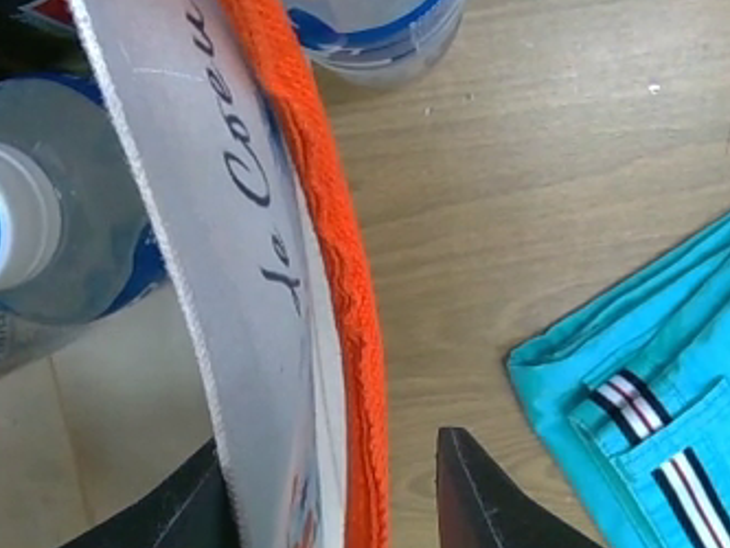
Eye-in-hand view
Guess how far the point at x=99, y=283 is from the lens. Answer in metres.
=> The point at x=99, y=283 sits about 0.207 m away.
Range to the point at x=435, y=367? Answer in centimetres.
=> 37.5 cm, roughly.
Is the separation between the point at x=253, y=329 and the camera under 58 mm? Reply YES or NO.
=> NO.
